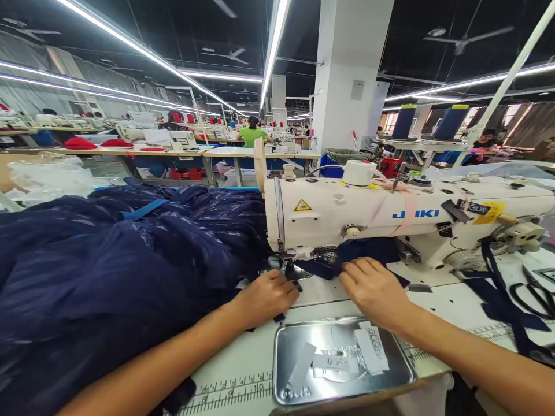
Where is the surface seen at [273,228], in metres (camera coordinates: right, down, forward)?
(-0.003, 0.032, 0.218)

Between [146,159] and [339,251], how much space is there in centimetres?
240.8

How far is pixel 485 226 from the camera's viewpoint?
23.1 centimetres

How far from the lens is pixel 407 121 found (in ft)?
1.422

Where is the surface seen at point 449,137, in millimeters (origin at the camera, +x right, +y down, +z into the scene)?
(496, -274, 454)

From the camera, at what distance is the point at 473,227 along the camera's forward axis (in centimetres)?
23.1

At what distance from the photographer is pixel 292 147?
6.185 ft

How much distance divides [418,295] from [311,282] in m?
0.193

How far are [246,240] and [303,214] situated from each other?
0.195 m

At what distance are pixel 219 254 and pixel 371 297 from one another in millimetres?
212

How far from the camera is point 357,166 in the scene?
229mm

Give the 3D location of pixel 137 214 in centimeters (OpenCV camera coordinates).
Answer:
(-23.4, 1.6, 36.1)

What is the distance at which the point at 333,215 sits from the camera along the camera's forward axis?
21.1cm

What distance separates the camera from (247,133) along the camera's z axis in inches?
108.27

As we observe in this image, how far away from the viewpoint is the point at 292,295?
0.898 feet

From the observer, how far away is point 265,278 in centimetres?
27.6
